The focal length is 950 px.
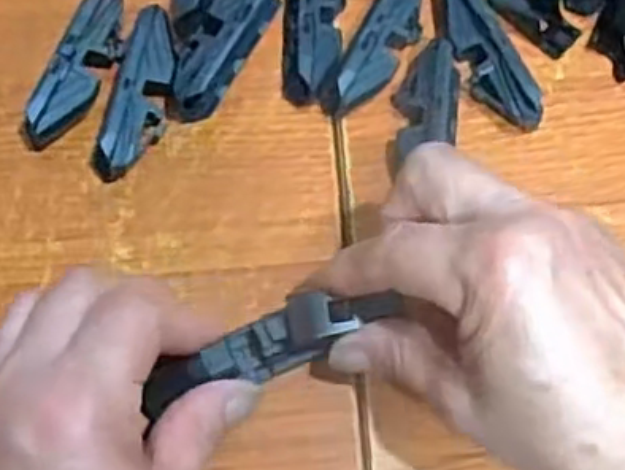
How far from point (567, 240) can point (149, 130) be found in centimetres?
18.3

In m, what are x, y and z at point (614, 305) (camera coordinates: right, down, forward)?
(0.091, 0.021, 0.281)

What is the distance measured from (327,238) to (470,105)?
84 mm

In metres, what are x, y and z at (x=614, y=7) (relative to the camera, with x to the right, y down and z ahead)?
(0.131, -0.099, 0.407)

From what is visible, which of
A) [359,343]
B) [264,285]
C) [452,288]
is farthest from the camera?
[264,285]

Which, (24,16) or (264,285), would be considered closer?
(264,285)

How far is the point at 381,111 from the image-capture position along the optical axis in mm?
398

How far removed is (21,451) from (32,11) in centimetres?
21.9

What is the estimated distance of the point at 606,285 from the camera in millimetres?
284

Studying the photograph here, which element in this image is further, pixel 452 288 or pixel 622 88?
pixel 622 88

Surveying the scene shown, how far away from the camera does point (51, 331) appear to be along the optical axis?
29.9cm

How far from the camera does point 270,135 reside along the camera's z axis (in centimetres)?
39.2

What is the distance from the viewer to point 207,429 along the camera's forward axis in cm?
32.2

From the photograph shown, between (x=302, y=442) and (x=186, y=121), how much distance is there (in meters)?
0.139

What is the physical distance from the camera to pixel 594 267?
0.932 feet

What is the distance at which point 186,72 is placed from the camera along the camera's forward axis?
388 mm

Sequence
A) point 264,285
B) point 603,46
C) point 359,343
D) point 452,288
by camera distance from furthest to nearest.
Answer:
point 603,46, point 264,285, point 359,343, point 452,288

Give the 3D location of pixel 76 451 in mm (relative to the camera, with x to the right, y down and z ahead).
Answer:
(-67, 61, 274)

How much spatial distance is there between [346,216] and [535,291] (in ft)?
0.404

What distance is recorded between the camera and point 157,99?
1.296ft

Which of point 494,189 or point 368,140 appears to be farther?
point 368,140

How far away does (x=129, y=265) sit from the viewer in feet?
1.220

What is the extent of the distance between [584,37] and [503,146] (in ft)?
0.222
